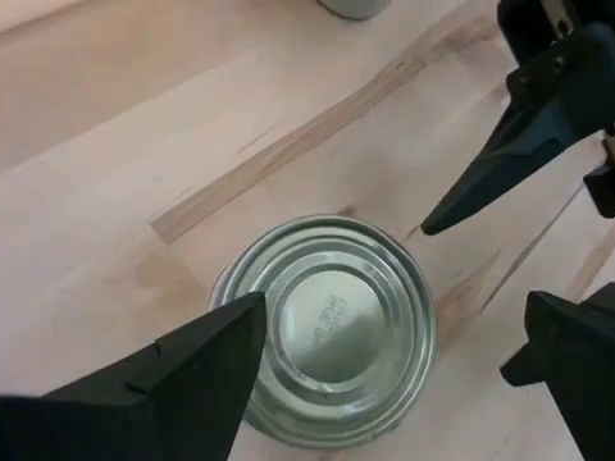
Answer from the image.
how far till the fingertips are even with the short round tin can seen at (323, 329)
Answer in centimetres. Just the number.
2.5

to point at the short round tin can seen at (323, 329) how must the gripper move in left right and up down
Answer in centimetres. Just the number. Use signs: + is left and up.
+2.3, -2.3

